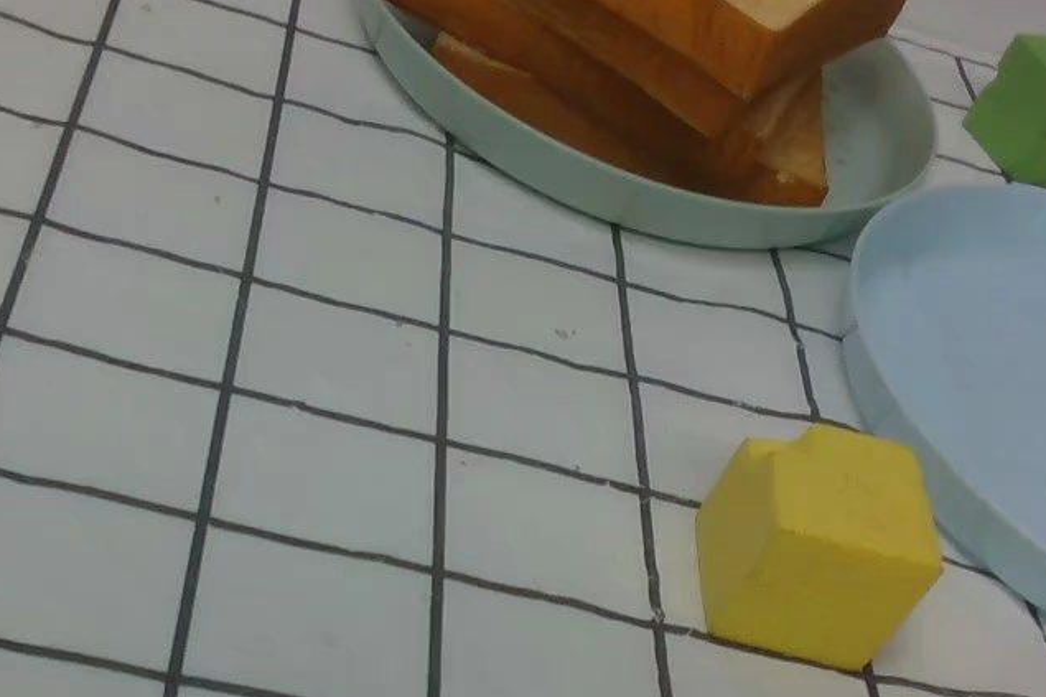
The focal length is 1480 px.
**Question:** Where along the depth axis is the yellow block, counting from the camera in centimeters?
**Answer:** 28.6

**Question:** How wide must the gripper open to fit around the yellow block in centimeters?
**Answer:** 5.2

